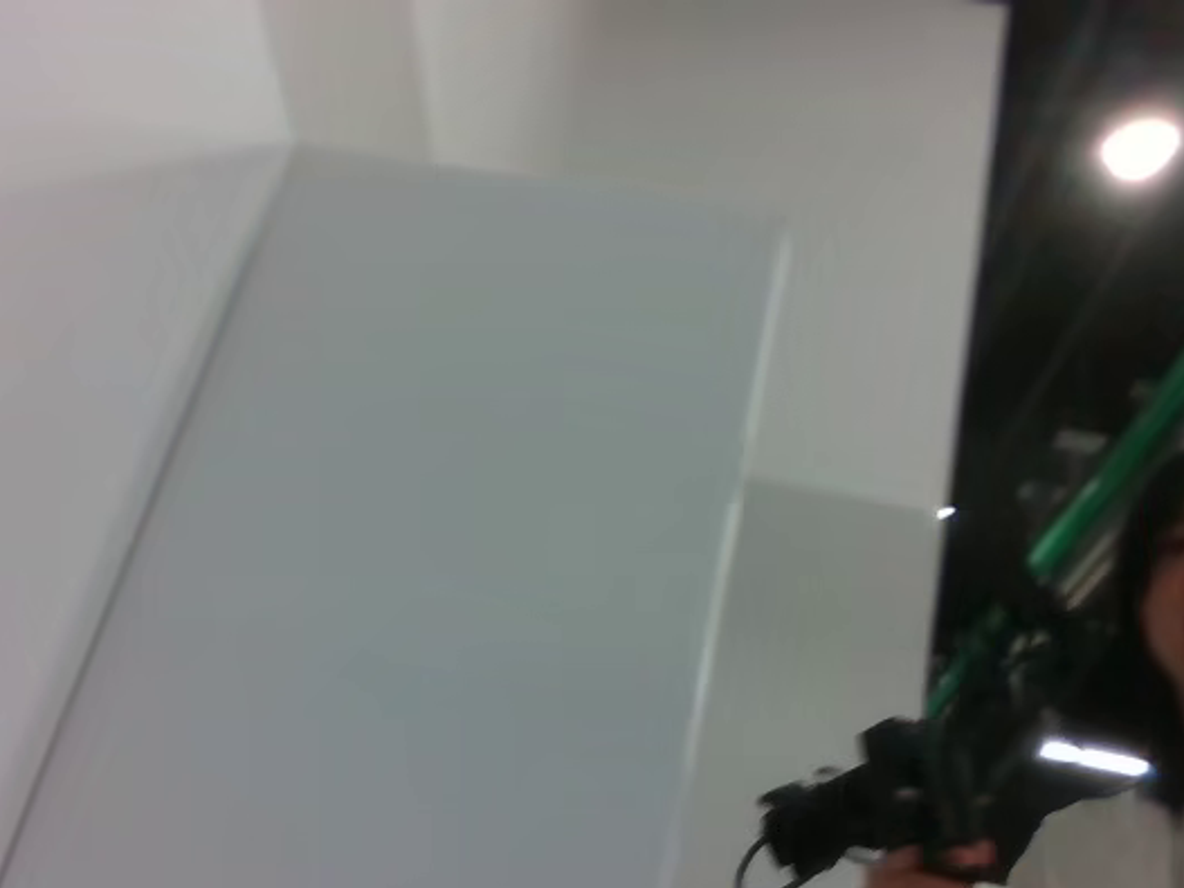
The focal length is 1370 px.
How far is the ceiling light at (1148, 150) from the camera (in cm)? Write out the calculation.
Real size ≈ 15.9 cm
Edges: (1119, 121), (1165, 167)
Size in the image = sqrt((1165 - 1119)^2 + (167 - 121)^2) = 65 px
Depth = focal length * real size / size in the image = 1370 * 15.9 / 65 = 335.1 cm
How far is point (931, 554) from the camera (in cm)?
201.8
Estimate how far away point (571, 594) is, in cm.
92.0
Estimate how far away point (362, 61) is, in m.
1.276
